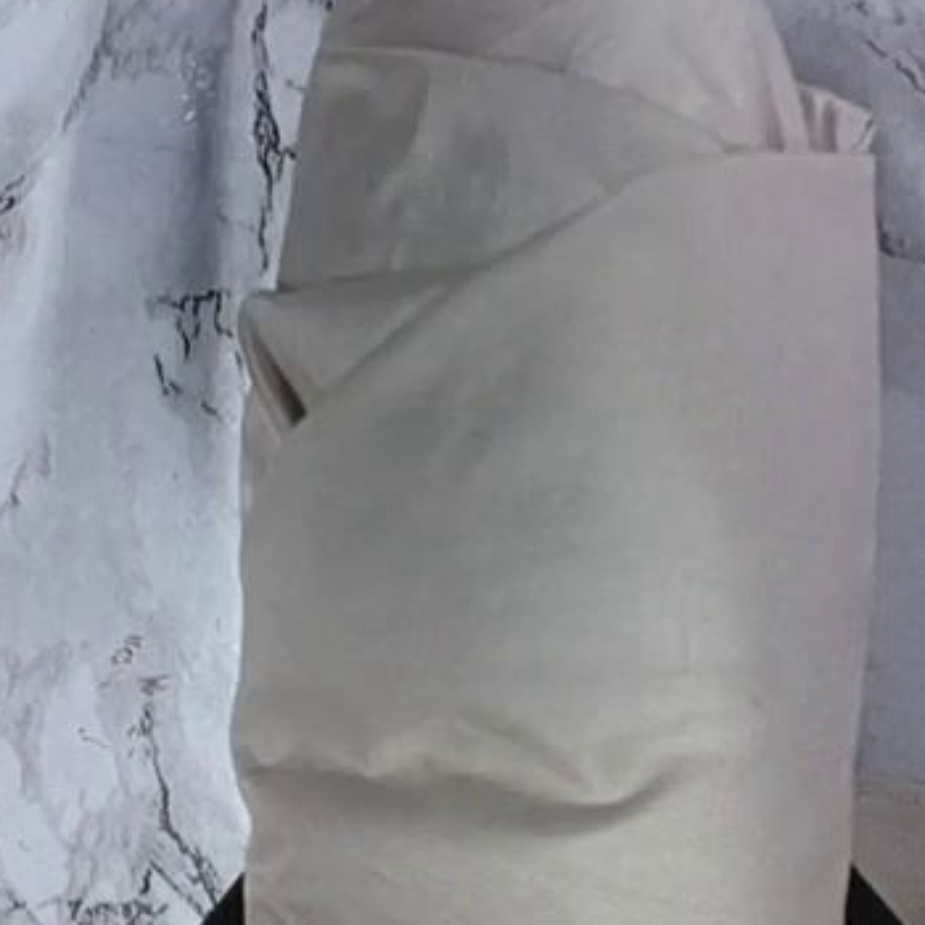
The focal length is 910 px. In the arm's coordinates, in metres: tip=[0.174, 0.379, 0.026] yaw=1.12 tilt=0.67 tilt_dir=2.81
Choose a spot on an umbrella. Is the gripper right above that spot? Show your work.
Umbrella: pixel (556, 514)
Going straight down, the gripper lands at: (542, 864)
Offset right in the picture ≈ 0.005 m
Offset up in the picture ≈ 0.037 m
Picture right, in the arm's axes = (cos(yaw), sin(yaw)) = (cos(1.12), sin(1.12)) = (0.436, 0.900)
Picture up, in the arm's axes = (-sin(yaw), cos(yaw)) = (-0.900, 0.436)
Move = offset right × picture right + offset up × picture up = 0.005 × (0.436, 0.900) + 0.037 × (-0.900, 0.436) = (-0.031, 0.021) m
Target = tip + move = (0.174, 0.379) + (-0.031, 0.021) = (0.143, 0.400) m
Length of the move = √((-0.031)² + 0.021²) = 0.037 m
Lined up (within 0.02 m)? 0.037 ≥ 0.02, so no
